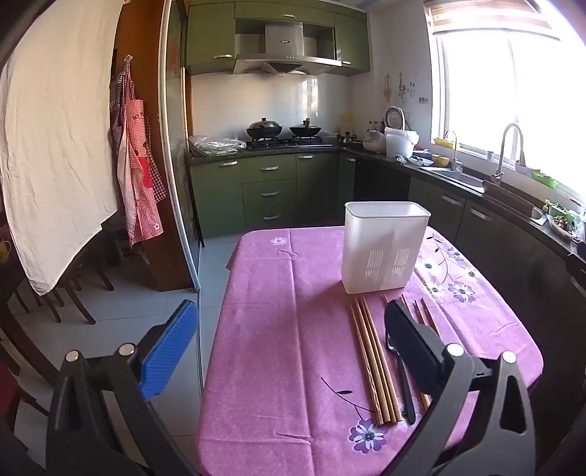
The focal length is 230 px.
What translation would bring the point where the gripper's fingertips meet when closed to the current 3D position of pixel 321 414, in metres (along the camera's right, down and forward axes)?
(0.038, 0.175, 0.079)

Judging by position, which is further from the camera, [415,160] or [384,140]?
[384,140]

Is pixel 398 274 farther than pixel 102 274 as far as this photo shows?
No

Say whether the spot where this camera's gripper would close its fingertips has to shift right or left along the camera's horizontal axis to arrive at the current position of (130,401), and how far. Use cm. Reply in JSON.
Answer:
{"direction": "left", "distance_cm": 4.8}

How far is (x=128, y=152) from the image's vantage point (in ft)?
2.828

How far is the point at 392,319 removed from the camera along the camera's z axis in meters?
0.097

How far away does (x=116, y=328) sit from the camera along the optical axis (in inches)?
41.93

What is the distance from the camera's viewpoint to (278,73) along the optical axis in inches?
66.76

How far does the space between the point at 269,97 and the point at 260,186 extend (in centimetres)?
100.1

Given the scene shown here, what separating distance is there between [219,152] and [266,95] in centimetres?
85.8

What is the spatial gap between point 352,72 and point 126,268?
2945 millimetres

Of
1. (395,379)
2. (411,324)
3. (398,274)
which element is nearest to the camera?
(411,324)

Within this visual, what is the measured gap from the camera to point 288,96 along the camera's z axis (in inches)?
78.70

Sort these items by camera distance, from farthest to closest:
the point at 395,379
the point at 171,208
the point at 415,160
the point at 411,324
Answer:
the point at 415,160 → the point at 171,208 → the point at 395,379 → the point at 411,324

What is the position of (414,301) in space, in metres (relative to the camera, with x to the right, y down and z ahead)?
(0.232, 0.114, 0.364)

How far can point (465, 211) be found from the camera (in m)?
0.813

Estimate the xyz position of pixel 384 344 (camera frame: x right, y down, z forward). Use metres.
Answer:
(0.143, 0.158, 0.294)

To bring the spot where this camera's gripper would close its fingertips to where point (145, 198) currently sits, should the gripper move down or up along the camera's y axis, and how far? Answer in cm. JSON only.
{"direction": "up", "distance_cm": 25.3}

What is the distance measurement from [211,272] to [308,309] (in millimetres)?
1409

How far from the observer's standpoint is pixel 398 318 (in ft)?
0.298

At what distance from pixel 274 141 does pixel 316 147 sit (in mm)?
419

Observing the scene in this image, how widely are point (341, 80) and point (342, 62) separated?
0.509 m

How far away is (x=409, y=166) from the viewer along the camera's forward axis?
1.140 meters

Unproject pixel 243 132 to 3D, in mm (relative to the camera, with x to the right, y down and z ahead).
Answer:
(-462, -1067, 2018)

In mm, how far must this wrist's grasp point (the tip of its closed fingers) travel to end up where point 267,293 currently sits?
289

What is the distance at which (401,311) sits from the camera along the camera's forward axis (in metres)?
0.089

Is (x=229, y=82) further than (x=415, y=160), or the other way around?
(x=229, y=82)
